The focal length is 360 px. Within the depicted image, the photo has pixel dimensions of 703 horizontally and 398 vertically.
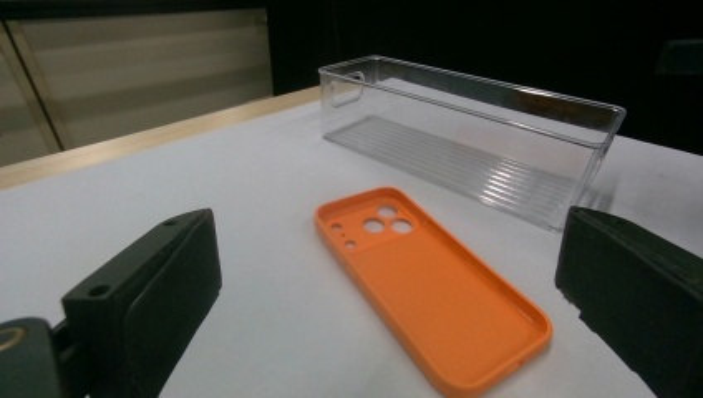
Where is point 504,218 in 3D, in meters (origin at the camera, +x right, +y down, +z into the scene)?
(0.120, 0.015, 0.283)

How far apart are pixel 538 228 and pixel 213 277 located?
0.26 m

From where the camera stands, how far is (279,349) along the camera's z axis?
7.12 inches

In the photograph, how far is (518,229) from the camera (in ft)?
0.89

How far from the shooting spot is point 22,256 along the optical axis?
226 mm

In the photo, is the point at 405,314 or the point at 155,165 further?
the point at 155,165

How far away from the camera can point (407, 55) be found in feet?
3.98

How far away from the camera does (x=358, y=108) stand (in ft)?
1.12

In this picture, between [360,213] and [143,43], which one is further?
[143,43]

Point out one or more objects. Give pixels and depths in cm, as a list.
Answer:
- case [430,287]: 21.7 cm

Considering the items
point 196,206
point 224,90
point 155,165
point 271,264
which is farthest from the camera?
point 224,90

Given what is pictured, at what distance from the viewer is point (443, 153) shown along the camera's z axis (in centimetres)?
30.5

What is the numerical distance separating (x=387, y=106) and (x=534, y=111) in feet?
0.44

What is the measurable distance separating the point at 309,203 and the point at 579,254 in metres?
0.23

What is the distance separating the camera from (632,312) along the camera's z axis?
6.8 centimetres

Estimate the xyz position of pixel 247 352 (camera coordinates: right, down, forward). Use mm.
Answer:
(-52, 76, 179)

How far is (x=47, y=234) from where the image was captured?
0.797ft

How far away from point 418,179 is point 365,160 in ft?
0.19
